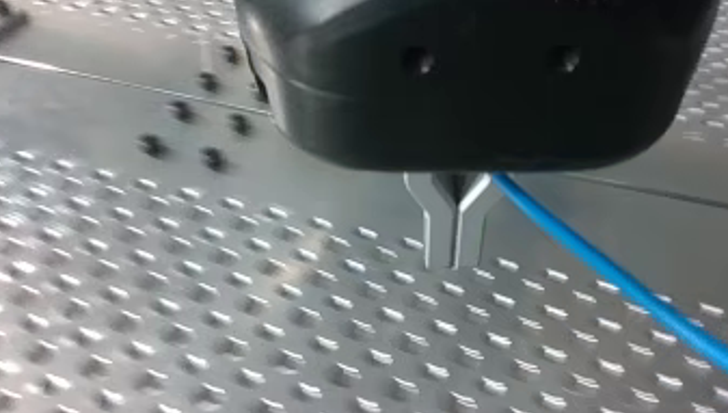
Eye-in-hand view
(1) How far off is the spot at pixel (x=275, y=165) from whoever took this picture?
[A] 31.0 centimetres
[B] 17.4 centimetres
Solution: A
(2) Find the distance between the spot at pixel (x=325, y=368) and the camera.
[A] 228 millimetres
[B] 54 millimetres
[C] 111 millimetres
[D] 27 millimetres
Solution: A
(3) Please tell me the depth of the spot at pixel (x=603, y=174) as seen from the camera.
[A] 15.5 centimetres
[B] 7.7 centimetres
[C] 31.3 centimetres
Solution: C
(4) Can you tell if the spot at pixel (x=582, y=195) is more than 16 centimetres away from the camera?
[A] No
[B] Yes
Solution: B
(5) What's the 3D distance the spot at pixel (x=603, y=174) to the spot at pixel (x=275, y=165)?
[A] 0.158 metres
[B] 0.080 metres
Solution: A
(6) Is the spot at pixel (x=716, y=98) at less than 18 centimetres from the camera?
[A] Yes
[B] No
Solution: B
